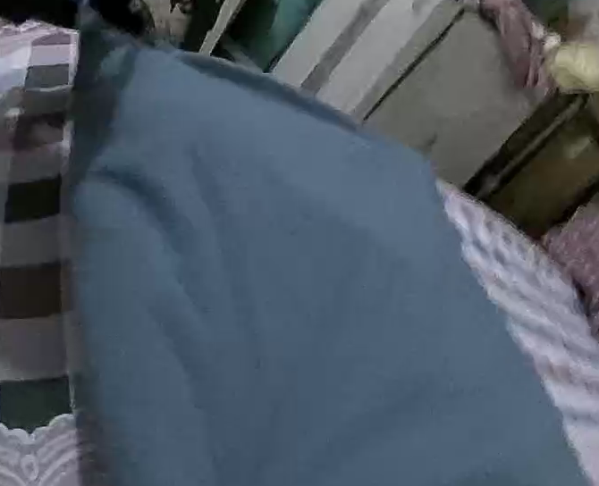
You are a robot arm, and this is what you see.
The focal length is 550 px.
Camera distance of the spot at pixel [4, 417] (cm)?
Around 13.8 cm.
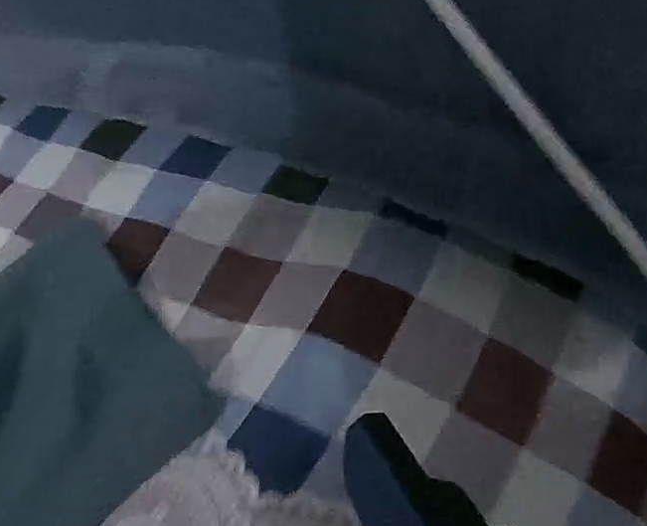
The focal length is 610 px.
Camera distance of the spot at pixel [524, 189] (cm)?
Around 14.7 cm.
